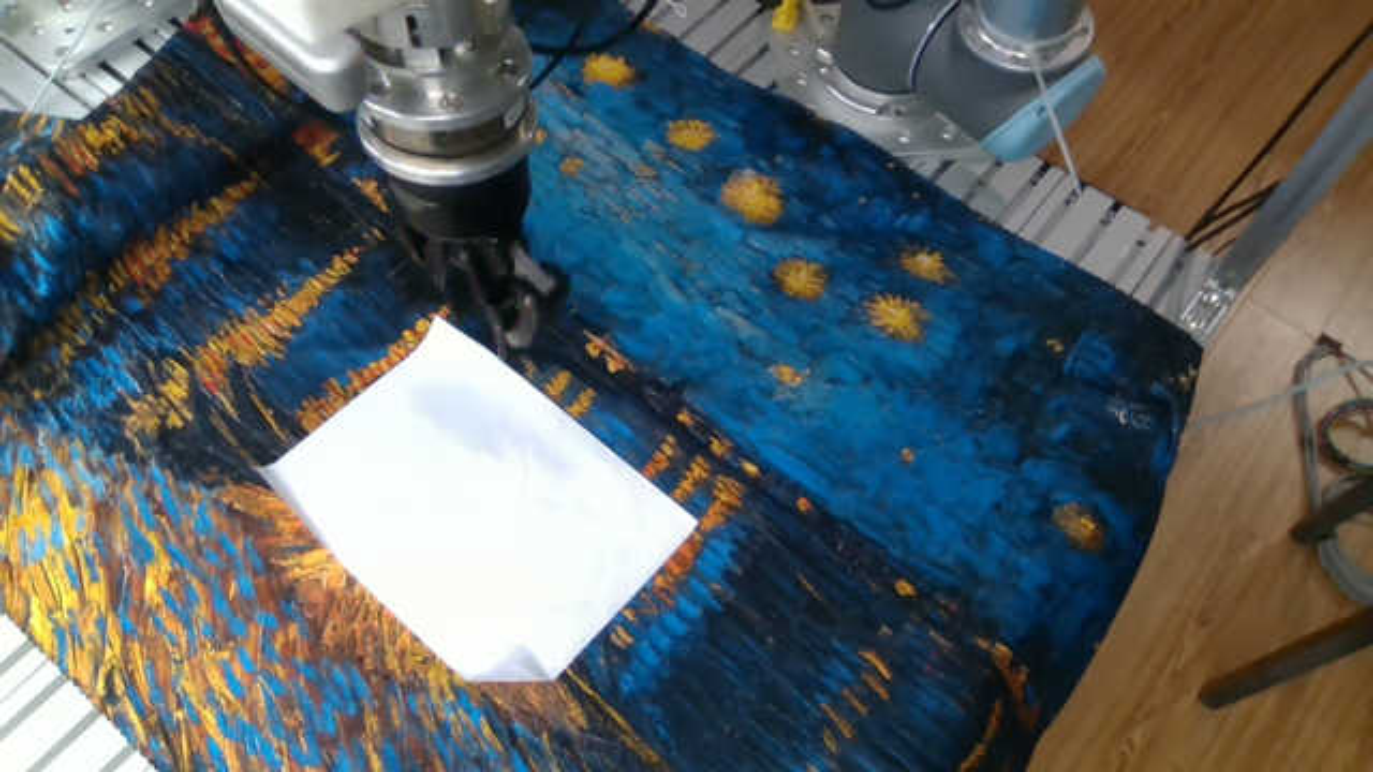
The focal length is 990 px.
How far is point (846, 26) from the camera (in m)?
0.967
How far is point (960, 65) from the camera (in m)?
0.873
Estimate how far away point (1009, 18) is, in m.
0.799
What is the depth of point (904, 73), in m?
0.938
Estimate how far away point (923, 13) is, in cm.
89.8
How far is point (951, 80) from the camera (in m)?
0.894
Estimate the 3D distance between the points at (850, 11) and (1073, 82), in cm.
22.7
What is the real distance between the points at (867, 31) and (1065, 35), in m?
0.200
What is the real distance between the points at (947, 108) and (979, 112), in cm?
4.1
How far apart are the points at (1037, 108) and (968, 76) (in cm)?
6.6
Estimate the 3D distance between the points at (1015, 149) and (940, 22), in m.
0.133
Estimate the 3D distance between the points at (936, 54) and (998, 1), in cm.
10.5
